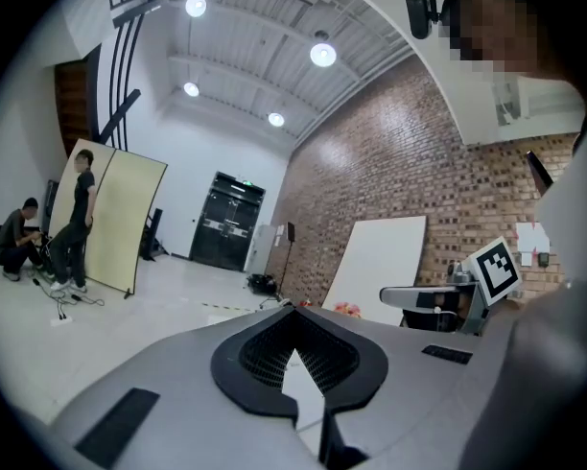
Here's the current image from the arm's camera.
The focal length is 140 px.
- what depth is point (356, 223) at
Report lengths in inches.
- The camera is 73.3in from point (356, 223).
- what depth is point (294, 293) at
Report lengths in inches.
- The camera is 107.4in from point (294, 293).
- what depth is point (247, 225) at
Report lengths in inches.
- The camera is 206.9in from point (247, 225).
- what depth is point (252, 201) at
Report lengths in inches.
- The camera is 209.2in from point (252, 201).
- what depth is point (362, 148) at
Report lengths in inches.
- The camera is 85.5in from point (362, 148).
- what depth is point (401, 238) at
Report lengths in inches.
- The camera is 48.2in from point (401, 238).
